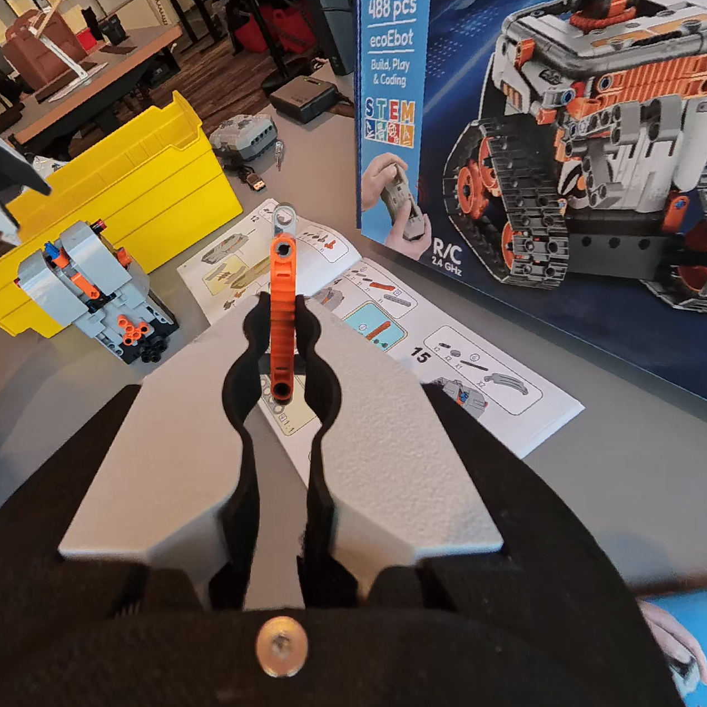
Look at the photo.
Tell me the distance from the camera to the small grey beam @ (285, 219). Answer in cm. Number only.
Answer:
14.0
Tell me the distance from the camera to the spot at pixel (95, 459). Answer in cm. Number only.
Answer:
7.3
Tell me the distance from the camera to the large blue toy box @ (594, 90). Answer in cm. Number only.
Answer:
17.1
Tell me the distance from the camera to the orange beam @ (281, 309). Answer in cm. Number only.
Answer:
13.7
